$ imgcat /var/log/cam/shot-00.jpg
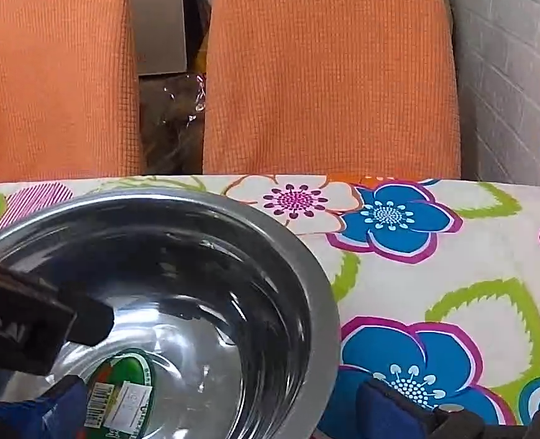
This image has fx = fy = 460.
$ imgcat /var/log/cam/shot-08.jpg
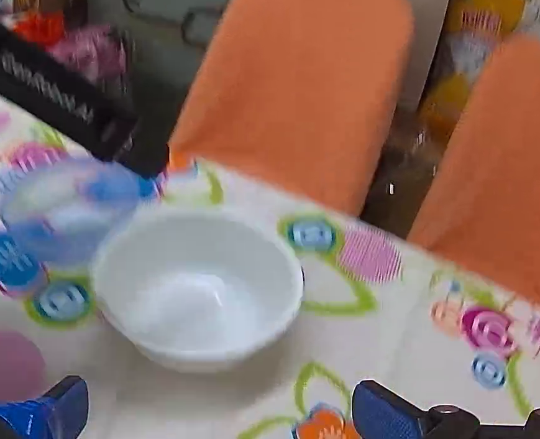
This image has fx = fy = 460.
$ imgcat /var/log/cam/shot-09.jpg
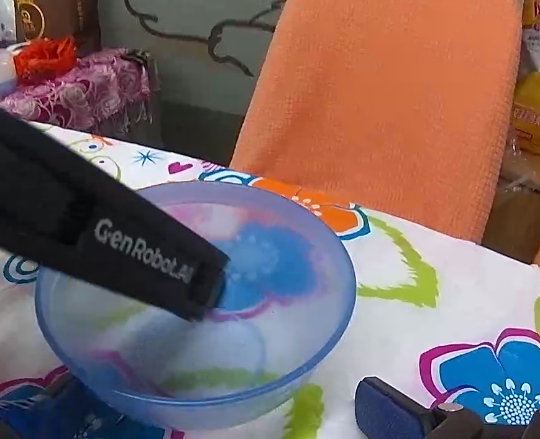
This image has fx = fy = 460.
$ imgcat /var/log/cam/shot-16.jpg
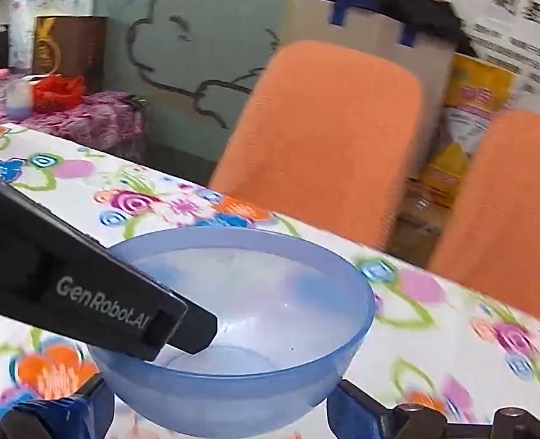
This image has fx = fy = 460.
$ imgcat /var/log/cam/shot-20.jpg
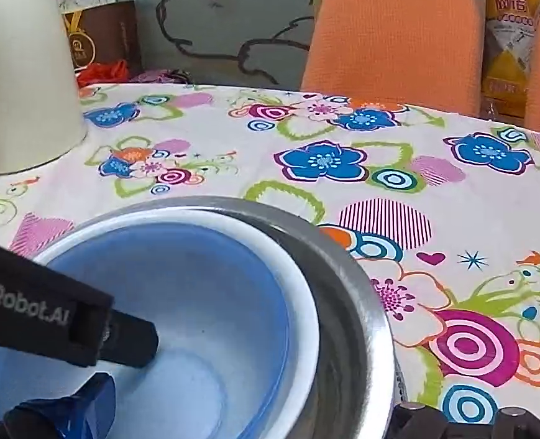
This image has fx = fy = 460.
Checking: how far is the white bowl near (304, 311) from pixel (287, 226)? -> 4.6 cm
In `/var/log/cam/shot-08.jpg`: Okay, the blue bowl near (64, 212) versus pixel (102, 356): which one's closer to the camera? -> pixel (102, 356)
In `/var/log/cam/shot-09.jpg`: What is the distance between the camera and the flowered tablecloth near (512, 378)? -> 16.9 cm
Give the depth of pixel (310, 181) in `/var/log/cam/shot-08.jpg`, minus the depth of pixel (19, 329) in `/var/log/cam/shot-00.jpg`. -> 69.9 cm
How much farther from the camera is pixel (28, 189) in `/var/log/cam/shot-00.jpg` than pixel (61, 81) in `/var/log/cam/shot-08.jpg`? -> 14.3 cm
